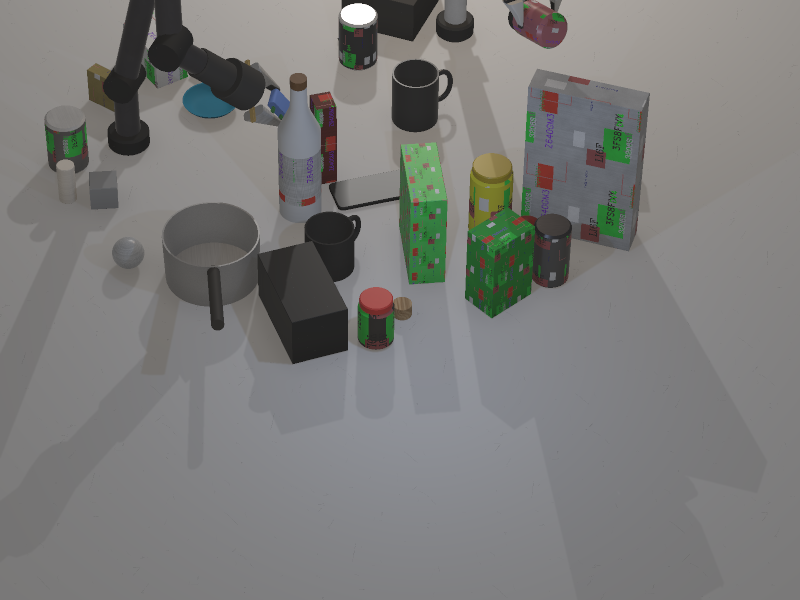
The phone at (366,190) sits 4.96m from the camera.
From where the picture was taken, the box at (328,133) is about 4.91m away.
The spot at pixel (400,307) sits 4.71m from the camera.
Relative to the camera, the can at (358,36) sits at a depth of 5.17m.
